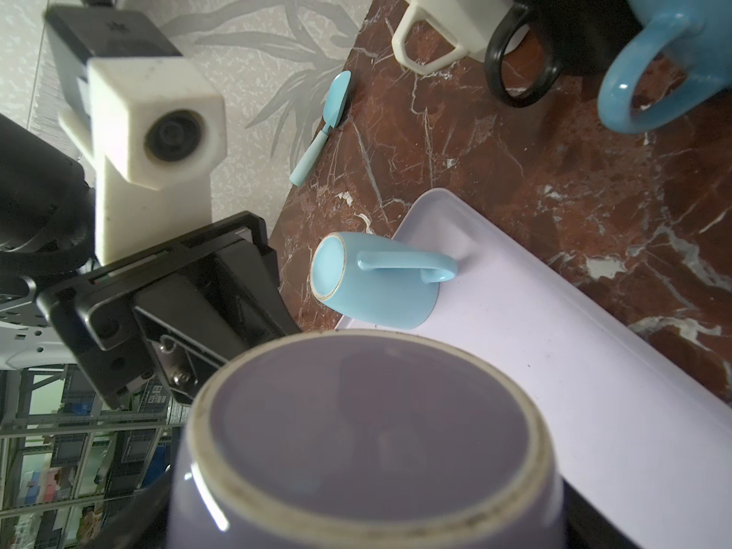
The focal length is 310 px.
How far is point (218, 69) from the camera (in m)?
0.558
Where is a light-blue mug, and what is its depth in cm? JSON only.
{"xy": [374, 280], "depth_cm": 26.1}
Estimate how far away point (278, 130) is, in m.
0.648
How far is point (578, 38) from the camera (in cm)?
20.5
